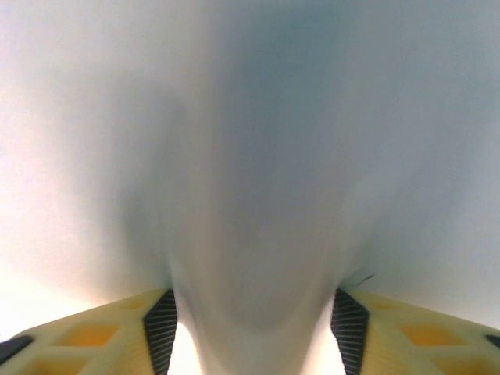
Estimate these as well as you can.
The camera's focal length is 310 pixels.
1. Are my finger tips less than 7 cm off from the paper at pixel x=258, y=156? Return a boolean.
True
